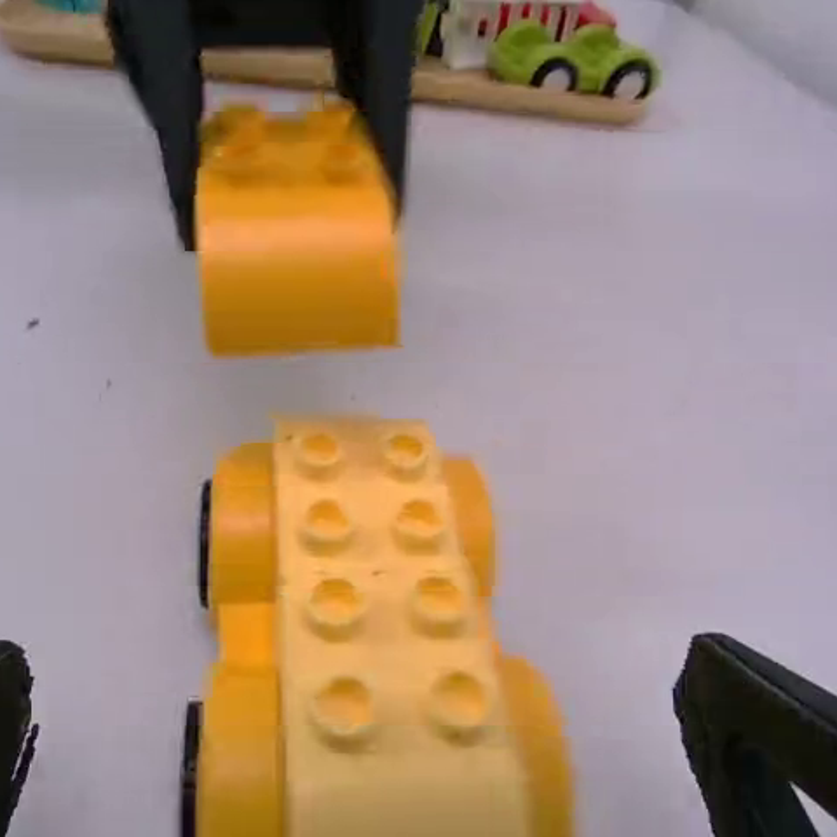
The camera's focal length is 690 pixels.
how much do we translate the arm in the plane at right angles to the fingers to target the held block at (297,262)
Give it in millimetres.
=> left: 10, then up: 49
How far should I advance the hand so its fingertips are level with the held block at (297,262) in millimetres? Leave out the unit.
=> 37
